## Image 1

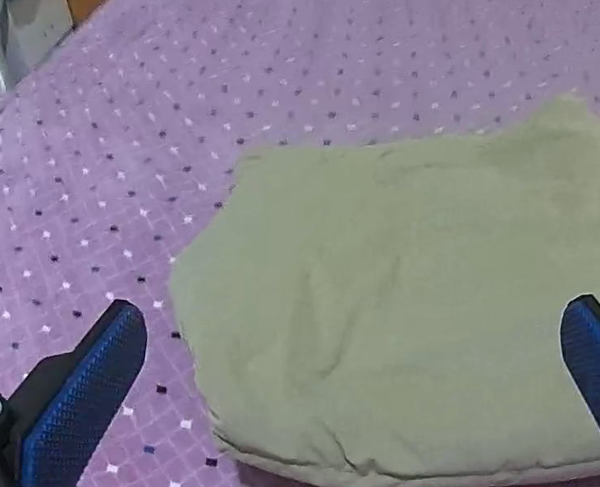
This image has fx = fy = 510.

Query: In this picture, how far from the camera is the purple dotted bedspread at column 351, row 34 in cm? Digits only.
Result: 72.0
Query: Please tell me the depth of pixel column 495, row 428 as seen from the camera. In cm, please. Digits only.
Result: 23.1
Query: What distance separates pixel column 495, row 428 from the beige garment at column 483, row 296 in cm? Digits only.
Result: 7.6
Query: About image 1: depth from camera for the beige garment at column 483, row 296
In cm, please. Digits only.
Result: 26.9
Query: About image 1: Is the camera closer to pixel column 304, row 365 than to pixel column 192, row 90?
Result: yes
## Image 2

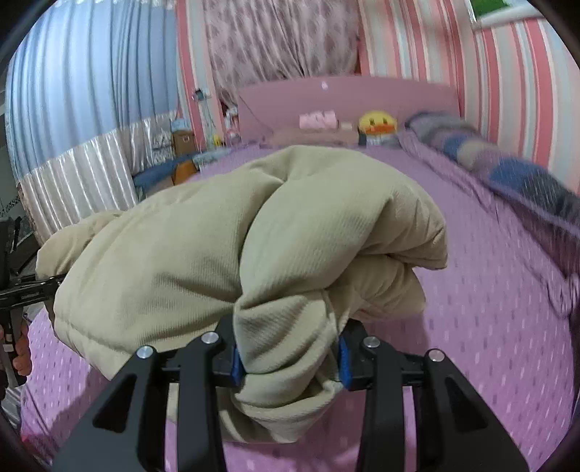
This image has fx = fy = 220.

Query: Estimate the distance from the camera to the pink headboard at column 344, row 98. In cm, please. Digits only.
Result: 146.8
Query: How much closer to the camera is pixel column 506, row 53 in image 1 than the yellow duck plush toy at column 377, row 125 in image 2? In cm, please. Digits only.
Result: 71.5
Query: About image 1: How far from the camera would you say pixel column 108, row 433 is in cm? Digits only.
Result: 35.5
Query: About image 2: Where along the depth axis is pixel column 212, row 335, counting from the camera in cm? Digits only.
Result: 7.6
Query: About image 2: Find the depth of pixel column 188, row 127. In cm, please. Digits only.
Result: 200.3
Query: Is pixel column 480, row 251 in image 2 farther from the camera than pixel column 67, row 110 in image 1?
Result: no
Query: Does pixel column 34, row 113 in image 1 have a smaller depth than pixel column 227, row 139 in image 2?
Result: yes
